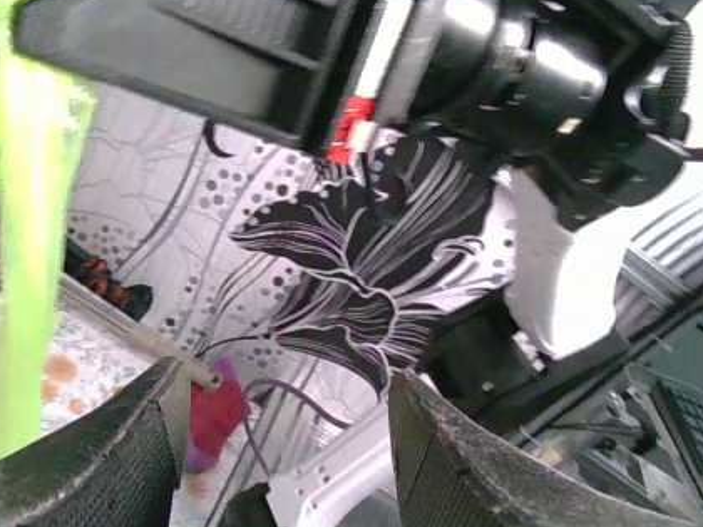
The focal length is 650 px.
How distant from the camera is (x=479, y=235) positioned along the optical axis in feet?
2.619

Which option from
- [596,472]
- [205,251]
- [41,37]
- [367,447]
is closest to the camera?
[41,37]

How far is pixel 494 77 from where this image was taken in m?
0.237

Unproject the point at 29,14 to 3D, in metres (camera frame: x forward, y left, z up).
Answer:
(0.151, 0.076, 0.059)

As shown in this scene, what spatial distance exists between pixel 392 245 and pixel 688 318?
348 mm

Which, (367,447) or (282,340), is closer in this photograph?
(367,447)

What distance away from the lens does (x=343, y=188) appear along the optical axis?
0.807m

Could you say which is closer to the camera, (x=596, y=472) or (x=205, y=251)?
(x=596, y=472)

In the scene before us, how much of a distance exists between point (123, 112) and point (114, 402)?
2.567 feet

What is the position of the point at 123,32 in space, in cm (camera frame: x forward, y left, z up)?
(16.1, 5.7, 5.7)

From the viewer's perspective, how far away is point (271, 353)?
3.076ft

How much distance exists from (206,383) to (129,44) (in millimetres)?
721

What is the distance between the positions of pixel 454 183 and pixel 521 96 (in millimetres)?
530

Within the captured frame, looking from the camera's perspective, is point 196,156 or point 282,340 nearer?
point 196,156

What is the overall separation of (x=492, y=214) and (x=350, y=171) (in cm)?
17.5

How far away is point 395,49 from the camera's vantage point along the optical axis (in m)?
0.196

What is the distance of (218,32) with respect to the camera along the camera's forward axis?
17.1 cm

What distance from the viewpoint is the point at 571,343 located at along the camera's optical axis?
1.549 ft

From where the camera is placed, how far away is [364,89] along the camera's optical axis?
195 millimetres

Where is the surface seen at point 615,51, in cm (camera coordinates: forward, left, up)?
(26.1, -9.9, 8.0)

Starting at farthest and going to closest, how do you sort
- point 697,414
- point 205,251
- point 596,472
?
point 205,251, point 596,472, point 697,414

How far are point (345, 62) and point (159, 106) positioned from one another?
26.62 inches

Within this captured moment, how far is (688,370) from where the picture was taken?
2.525 ft
